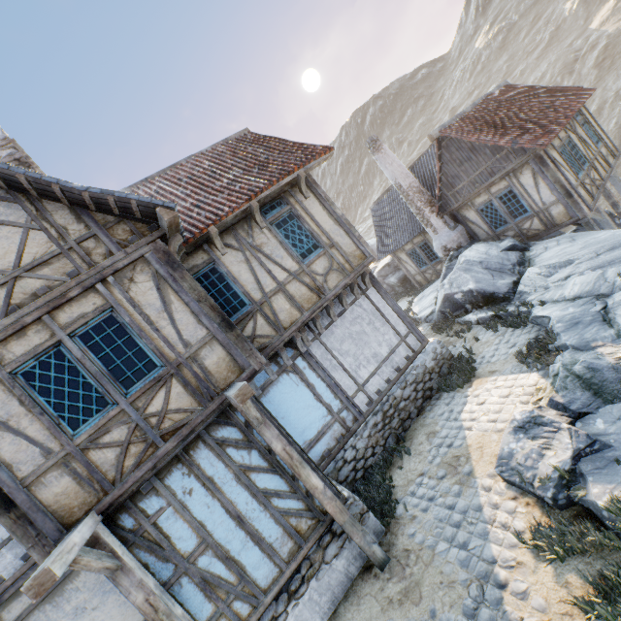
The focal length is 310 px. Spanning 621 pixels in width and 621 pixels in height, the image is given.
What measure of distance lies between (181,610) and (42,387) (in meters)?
3.84

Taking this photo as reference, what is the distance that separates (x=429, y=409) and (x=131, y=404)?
22.9ft

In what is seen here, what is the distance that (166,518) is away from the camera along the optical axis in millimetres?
4941

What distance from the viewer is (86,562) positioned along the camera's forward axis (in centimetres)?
379

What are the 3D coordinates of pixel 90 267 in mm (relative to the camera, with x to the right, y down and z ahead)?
(-3675, -722, 5191)

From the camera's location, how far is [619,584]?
3225mm

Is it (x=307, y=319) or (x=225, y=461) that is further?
(x=307, y=319)

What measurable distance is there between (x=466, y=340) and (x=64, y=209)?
10711mm

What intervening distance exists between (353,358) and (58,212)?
22.7 ft

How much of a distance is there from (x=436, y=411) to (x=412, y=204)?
10398mm

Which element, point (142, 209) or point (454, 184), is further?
point (454, 184)

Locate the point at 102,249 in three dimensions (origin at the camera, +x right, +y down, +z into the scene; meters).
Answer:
(-3.58, -1.04, 5.34)

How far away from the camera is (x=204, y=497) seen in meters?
5.18

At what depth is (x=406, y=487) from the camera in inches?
259

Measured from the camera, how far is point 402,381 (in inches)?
336

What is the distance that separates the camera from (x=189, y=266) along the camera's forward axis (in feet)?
22.6

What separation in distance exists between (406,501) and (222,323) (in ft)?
16.7

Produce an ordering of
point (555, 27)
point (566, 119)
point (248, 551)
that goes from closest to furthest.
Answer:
point (248, 551) → point (566, 119) → point (555, 27)

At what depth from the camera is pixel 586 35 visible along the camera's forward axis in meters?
41.8

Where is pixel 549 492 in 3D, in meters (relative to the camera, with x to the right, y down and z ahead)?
(3.29, 2.51, 4.28)

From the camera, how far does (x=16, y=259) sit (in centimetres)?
488

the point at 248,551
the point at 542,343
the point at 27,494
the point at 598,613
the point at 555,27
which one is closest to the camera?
the point at 598,613

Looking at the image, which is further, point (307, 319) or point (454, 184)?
point (454, 184)
